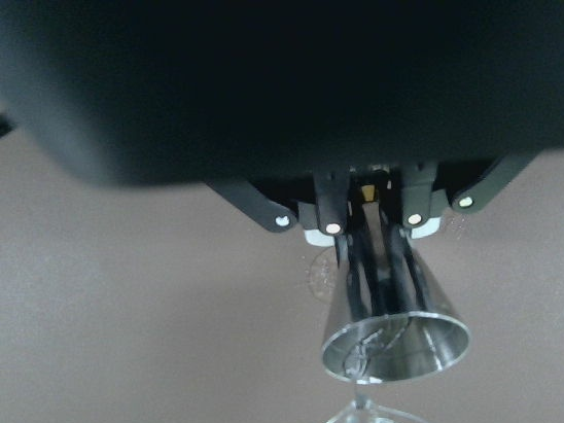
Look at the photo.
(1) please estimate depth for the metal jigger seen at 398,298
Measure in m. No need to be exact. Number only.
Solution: 0.15
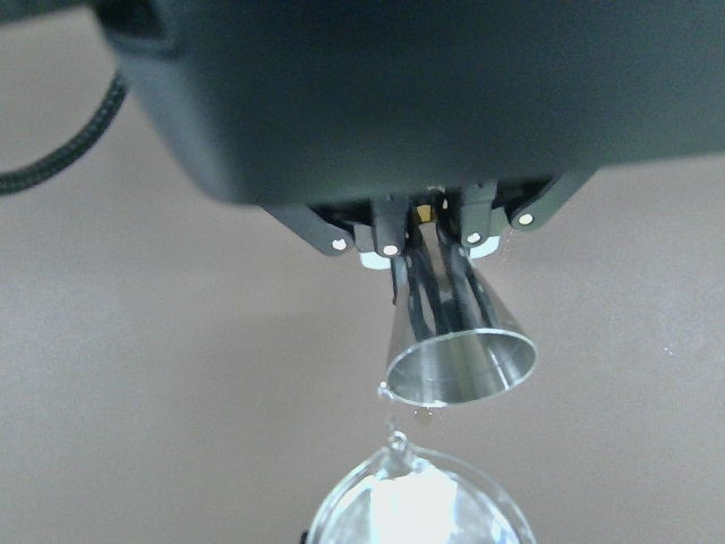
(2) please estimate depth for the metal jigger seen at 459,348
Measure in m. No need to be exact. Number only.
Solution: 0.18
